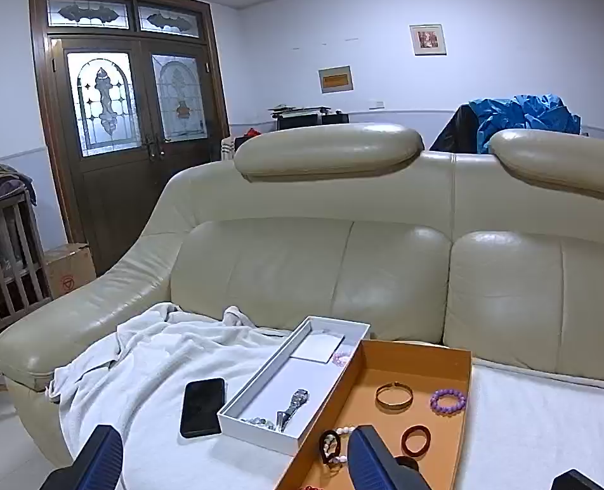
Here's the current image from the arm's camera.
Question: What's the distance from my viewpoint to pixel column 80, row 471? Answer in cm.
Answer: Maybe 8 centimeters.

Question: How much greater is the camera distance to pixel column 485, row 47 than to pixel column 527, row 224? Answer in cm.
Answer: By about 251 centimeters.

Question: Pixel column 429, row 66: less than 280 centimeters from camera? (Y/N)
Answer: N

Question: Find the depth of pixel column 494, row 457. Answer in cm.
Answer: It's about 43 centimeters away.

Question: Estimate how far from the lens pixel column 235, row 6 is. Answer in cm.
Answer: Its depth is about 430 centimeters.

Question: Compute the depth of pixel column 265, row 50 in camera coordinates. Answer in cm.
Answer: I'd estimate 447 centimeters.

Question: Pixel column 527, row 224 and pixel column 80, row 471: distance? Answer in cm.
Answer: My estimate is 92 centimeters.

